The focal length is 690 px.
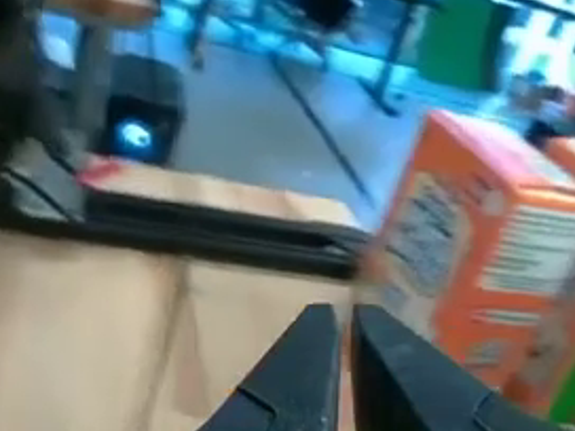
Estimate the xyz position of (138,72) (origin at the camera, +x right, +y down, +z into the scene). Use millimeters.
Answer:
(-502, -481, 2328)

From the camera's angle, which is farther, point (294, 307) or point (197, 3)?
point (197, 3)

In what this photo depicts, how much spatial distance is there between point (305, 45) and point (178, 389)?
415.2cm

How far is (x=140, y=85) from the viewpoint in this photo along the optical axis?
86.96 inches

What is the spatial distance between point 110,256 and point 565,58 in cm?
478.5

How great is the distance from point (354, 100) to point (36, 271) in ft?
13.51

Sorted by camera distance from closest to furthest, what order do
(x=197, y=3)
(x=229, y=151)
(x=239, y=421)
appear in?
(x=239, y=421)
(x=229, y=151)
(x=197, y=3)

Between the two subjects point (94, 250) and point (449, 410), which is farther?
point (94, 250)

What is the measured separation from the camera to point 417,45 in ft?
15.28

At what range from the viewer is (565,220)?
9.66 inches

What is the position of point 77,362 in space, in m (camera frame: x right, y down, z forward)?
(-0.148, 0.103, 0.482)

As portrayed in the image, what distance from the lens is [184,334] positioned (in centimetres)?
54.9

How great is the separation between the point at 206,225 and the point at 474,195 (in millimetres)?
467

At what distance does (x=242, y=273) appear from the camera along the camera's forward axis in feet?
2.16

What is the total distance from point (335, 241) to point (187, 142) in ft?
7.91

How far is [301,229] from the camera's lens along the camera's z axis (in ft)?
2.42

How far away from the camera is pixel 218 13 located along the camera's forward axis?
13.682ft

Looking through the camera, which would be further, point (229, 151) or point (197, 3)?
point (197, 3)

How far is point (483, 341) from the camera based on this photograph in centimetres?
26.5

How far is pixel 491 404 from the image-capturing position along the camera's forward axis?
71mm

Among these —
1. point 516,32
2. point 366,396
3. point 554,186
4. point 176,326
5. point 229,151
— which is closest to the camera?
point 366,396

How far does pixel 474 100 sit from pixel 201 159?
2582 millimetres

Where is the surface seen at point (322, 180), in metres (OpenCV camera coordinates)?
(0.162, -0.161, 3.179)
